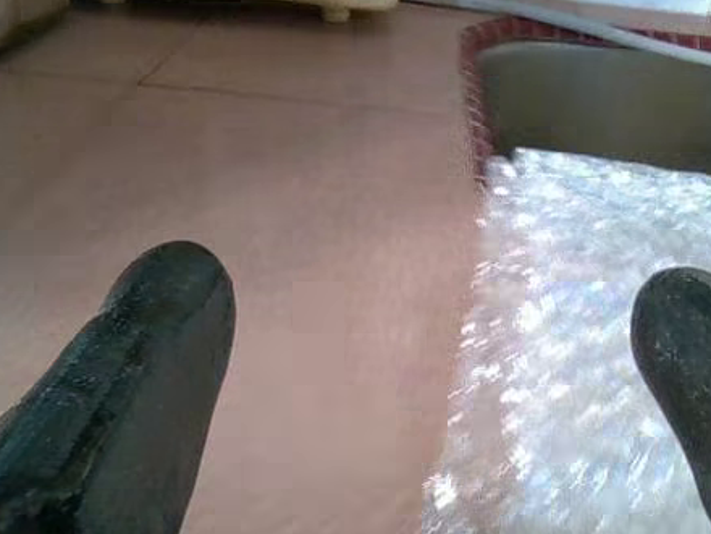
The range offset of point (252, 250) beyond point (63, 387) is 18.6 cm.
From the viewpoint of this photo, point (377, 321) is 22.3 cm away.
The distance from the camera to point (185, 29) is 42.9 cm.
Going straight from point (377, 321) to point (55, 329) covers 10.5 cm.
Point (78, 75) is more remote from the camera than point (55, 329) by 15.0 cm.
